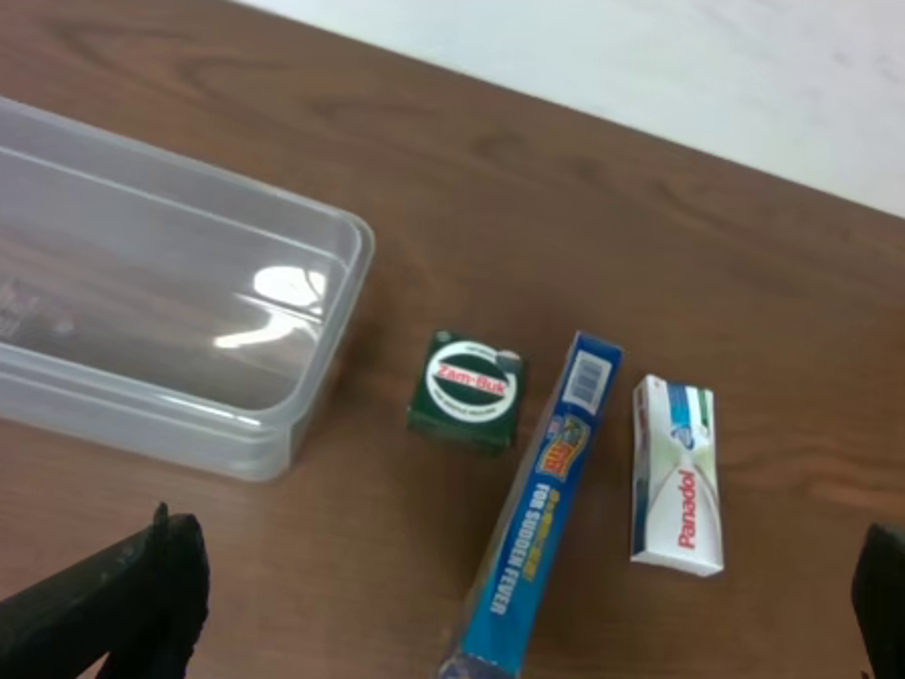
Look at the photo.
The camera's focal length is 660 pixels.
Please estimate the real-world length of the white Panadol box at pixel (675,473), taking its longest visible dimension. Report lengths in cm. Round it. 12 centimeters
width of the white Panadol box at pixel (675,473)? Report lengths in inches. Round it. 2 inches
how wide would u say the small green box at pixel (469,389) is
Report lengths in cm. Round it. 6 centimeters
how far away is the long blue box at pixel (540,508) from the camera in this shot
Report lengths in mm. 284 millimeters
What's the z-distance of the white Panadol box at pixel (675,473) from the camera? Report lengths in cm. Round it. 40 centimeters
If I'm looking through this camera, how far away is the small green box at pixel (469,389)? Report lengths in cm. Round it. 40 centimeters
